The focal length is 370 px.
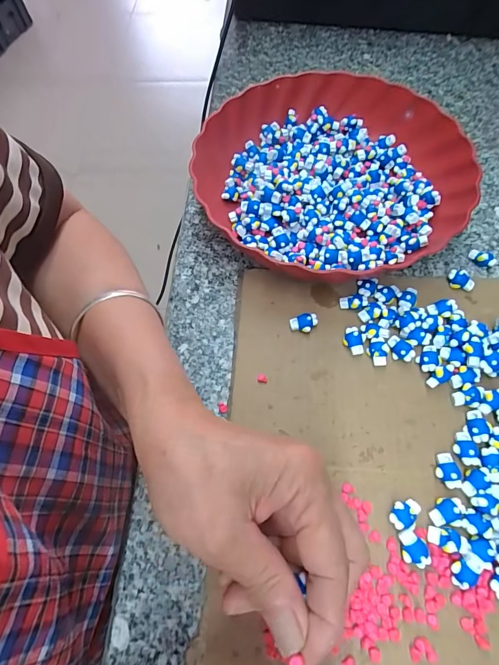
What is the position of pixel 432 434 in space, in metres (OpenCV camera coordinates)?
(0.132, 0.073, 0.265)

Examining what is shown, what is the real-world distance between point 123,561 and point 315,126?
41.6cm

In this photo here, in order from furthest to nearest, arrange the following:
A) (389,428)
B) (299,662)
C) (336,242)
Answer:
1. (336,242)
2. (389,428)
3. (299,662)

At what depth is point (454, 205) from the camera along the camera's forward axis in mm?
326

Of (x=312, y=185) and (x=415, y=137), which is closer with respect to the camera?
(x=312, y=185)

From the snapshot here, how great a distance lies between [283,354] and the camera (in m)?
0.295

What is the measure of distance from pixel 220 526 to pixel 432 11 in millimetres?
781

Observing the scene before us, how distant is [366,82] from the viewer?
38.5cm

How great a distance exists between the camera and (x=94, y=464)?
0.200 metres

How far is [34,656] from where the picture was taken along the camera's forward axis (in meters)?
0.143

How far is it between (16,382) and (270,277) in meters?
0.218

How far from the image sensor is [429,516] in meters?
0.239

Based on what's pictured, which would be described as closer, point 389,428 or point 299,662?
point 299,662

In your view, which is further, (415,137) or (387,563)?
(415,137)

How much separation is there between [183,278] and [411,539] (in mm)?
261

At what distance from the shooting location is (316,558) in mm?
156

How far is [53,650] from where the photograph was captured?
0.155 metres

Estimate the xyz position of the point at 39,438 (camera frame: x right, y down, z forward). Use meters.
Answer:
(-0.096, 0.049, 0.169)

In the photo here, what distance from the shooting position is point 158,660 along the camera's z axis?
218 mm

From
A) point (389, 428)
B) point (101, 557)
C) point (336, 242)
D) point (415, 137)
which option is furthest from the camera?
point (415, 137)

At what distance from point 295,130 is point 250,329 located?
0.721ft

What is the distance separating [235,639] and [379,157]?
414 millimetres

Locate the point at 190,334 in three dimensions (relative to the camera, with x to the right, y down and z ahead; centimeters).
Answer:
(-4.9, 0.2, 31.0)
